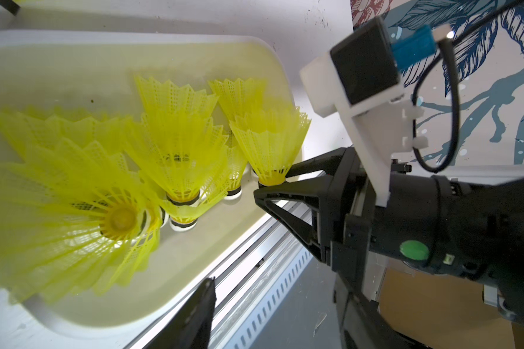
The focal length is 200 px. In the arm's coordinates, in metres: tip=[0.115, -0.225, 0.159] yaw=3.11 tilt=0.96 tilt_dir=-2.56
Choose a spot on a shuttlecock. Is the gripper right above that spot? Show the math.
Shuttlecock: at (79, 221)
Where the gripper would land: (162, 232)
Gap right in the image ≈ -0.060 m
Gap up in the image ≈ 0.025 m
Image right, in the arm's axes = (cos(yaw), sin(yaw)) = (cos(3.11), sin(3.11)) = (-1.000, 0.032)
Image up, in the arm's axes = (-sin(yaw), cos(yaw)) = (-0.032, -1.000)
Move = gap right × image right + gap up × image up = -0.060 × (-1.000, 0.032) + 0.025 × (-0.032, -1.000) = (0.059, -0.027) m
New position = tip + move = (0.115, -0.225) + (0.059, -0.027) = (0.174, -0.252) m
Length of the move = √(0.059² + (-0.027)²) = 0.065 m
Lined up (within 0.02 m)? 0.065 ≥ 0.02, so no
